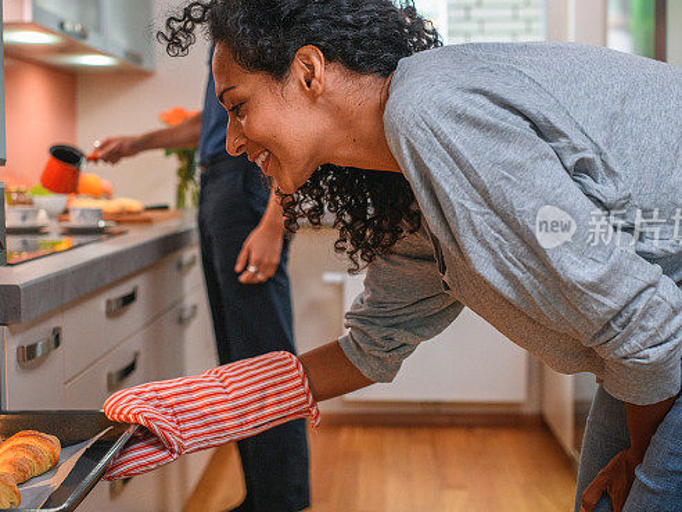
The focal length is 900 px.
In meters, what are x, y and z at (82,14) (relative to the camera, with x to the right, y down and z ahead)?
(-0.77, -0.72, 2.63)

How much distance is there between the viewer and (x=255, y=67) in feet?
3.10

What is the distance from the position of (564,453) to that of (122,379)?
5.91 feet

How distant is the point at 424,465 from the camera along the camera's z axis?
299cm

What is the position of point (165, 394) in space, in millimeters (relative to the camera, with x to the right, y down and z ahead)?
(-204, 161, 1045)

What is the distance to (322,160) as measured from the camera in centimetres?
99

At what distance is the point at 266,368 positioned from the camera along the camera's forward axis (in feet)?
3.74

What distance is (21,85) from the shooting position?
2968 millimetres

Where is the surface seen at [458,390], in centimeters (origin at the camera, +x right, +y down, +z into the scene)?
(43, 50, 338)

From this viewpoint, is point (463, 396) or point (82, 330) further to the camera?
point (463, 396)

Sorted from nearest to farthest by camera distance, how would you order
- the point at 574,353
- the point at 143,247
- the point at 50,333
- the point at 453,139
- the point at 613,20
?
the point at 453,139, the point at 574,353, the point at 50,333, the point at 143,247, the point at 613,20

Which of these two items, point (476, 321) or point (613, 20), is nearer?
point (613, 20)

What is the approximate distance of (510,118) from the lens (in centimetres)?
80

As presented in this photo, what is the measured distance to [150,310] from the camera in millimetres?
2162

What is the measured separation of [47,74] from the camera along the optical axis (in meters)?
3.20

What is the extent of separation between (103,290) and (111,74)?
199cm

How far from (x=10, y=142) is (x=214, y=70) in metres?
2.11

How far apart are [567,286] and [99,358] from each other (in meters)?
1.16

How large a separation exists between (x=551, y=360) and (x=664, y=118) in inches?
10.6

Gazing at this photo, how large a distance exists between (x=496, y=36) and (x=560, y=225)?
301 centimetres

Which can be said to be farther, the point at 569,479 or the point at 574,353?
the point at 569,479

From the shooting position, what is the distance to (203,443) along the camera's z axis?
105cm

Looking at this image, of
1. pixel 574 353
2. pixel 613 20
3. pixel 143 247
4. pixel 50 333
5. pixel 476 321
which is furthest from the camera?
pixel 476 321
